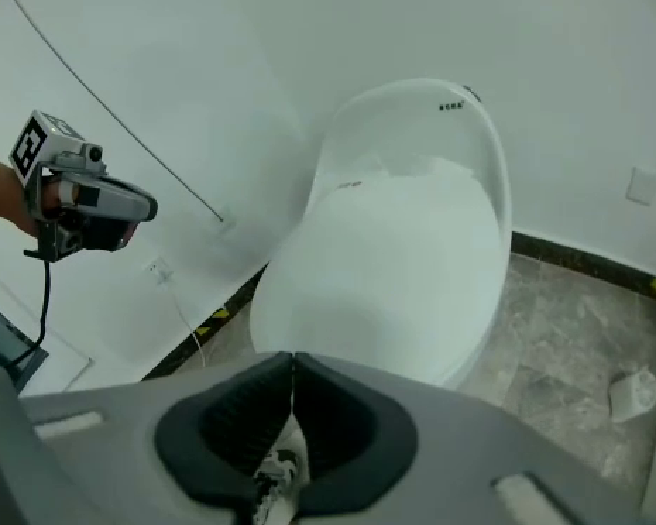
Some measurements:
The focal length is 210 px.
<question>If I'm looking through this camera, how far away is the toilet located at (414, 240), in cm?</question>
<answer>The depth is 30.7 centimetres.</answer>
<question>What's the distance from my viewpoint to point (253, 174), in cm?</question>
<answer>Estimated at 86.7 centimetres.</answer>
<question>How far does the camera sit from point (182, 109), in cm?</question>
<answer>Its depth is about 57.2 centimetres.</answer>
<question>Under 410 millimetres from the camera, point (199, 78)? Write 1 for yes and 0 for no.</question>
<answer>0</answer>
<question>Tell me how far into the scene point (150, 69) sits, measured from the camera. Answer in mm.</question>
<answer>I'd say 429 millimetres.</answer>
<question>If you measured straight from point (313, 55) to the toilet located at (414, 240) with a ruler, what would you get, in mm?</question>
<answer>Looks like 837 millimetres.</answer>
